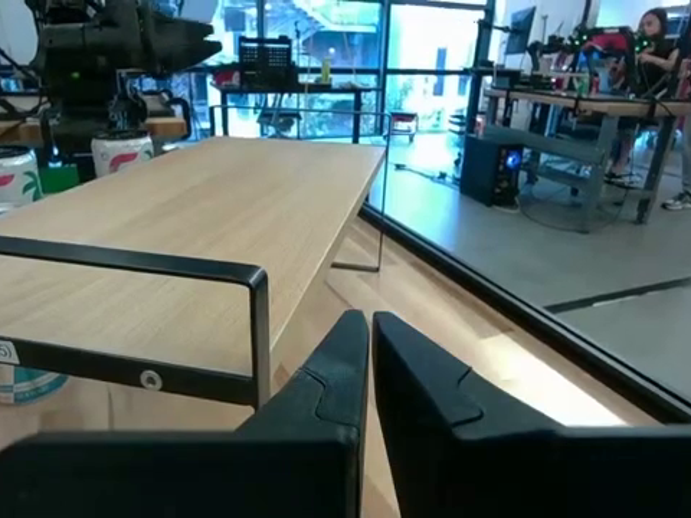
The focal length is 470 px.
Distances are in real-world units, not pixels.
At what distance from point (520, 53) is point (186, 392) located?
10.652ft

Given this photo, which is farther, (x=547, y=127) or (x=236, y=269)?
(x=547, y=127)

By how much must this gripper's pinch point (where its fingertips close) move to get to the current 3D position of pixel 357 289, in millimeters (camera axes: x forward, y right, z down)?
(367, 4, 14)

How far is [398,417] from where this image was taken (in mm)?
82

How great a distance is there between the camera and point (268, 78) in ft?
6.840

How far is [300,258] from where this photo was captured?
211mm

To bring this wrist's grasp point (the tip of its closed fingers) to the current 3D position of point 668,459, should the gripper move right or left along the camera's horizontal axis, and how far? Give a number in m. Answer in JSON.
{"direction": "right", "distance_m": 0.016}

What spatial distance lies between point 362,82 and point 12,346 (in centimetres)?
269.8

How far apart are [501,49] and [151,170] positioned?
311.6 cm

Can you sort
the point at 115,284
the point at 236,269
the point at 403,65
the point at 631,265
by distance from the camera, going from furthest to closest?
the point at 403,65 → the point at 631,265 → the point at 115,284 → the point at 236,269

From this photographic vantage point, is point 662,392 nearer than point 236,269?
No

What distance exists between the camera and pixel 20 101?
111.8cm

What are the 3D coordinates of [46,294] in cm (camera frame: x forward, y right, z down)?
(17.1, -11.2, 1.3)

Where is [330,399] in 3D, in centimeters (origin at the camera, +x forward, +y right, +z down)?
(6.5, -0.2, 2.0)

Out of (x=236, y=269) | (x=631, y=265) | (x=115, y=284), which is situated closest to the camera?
(x=236, y=269)

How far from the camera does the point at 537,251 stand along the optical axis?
2.579m

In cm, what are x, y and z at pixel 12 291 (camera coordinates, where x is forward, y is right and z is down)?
(17.1, -12.6, 1.2)

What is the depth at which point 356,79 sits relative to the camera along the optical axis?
2594mm

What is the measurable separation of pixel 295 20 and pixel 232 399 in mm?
3448

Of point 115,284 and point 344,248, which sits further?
point 344,248

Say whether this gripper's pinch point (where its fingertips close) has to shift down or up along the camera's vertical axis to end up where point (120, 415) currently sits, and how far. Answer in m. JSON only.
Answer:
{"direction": "down", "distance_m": 0.087}

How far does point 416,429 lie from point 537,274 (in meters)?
2.438

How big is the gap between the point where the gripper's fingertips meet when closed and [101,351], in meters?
0.091

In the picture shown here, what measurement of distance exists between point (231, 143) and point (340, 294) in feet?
0.599

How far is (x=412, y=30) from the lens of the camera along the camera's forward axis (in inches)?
121.27

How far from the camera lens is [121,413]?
1.012 feet

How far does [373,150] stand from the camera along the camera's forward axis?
43.7cm
